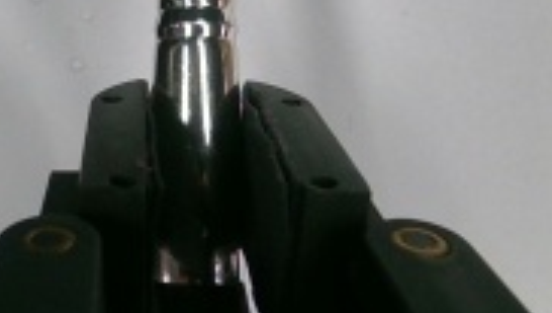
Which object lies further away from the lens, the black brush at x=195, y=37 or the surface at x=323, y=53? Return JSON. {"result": "surface at x=323, y=53"}
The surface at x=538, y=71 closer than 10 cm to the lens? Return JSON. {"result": false}
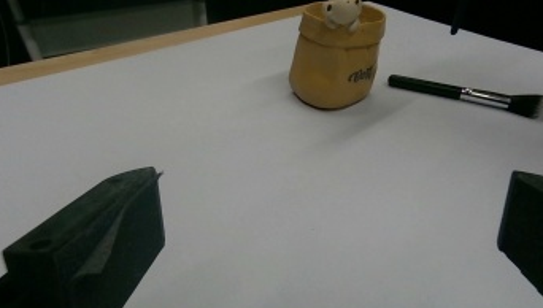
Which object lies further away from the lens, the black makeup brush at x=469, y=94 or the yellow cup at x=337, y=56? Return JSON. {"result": "black makeup brush"}
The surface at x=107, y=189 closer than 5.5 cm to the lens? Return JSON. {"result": false}
